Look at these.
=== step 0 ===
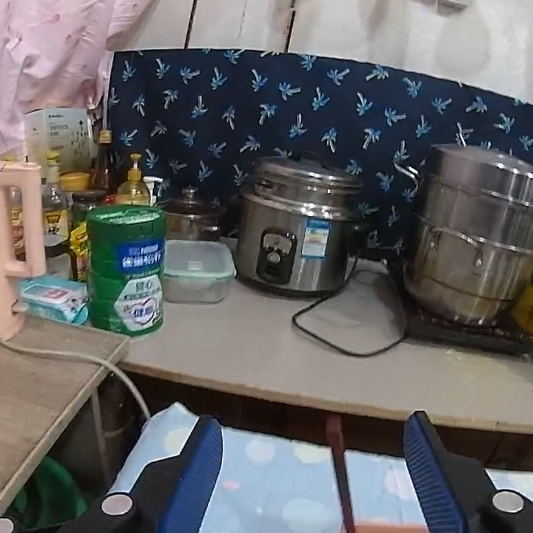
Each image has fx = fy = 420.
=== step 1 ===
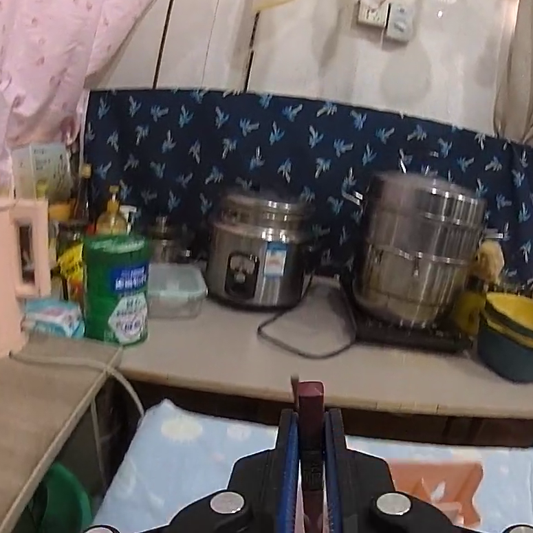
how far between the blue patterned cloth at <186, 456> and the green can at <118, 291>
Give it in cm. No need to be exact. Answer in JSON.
{"answer_cm": 32}
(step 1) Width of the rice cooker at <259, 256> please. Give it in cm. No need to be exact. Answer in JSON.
{"answer_cm": 23}
